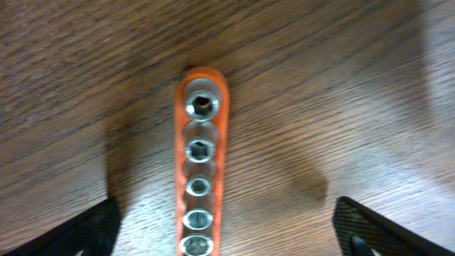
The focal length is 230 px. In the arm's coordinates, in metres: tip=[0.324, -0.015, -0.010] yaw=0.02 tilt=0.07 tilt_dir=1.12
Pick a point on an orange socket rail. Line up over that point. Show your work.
Orange socket rail: at (201, 72)
Where the gripper would land: (226, 206)
Offset right in the picture ≈ -0.008 m
Offset up in the picture ≈ 0.057 m
Picture right, in the arm's axes = (cos(yaw), sin(yaw)) = (cos(0.02), sin(0.02)) = (1.000, 0.020)
Picture up, in the arm's axes = (-sin(yaw), cos(yaw)) = (-0.020, 1.000)
Move = offset right × picture right + offset up × picture up = -0.008 × (1.000, 0.020) + 0.057 × (-0.020, 1.000) = (-0.009, 0.057) m
Target = tip + move = (0.324, -0.015) + (-0.009, 0.057) = (0.315, 0.042) m
Distance to move = √((-0.009)² + 0.057²) = 0.058 m
Already lined up (within 0.02 m)? 0.058 ≥ 0.02, so no
